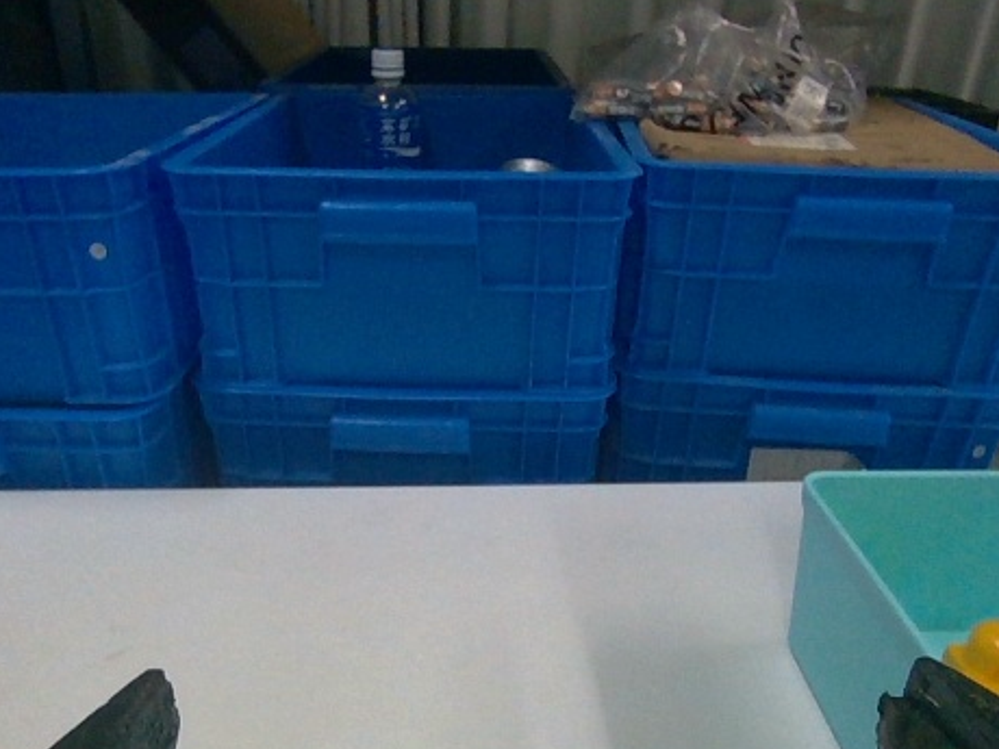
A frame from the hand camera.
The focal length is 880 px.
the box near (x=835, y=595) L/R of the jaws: Right.
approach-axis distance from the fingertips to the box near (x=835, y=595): 250 millimeters.
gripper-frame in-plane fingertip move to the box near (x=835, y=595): Right 166 millimeters / down 183 millimeters.
